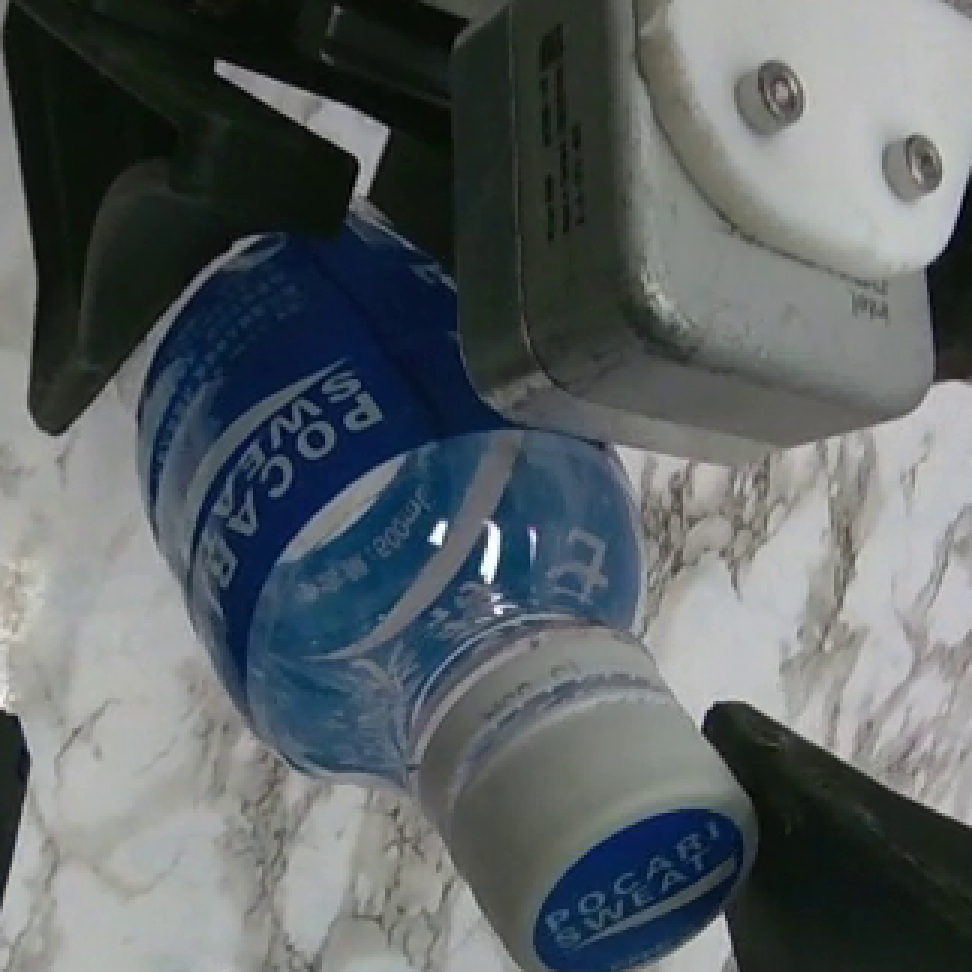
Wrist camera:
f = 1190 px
Q1. From the camera, how far is the cap?
A1. 11.1 centimetres

Q2. I'm about to grab the cap. How wide is it?
A2. 2.8 centimetres

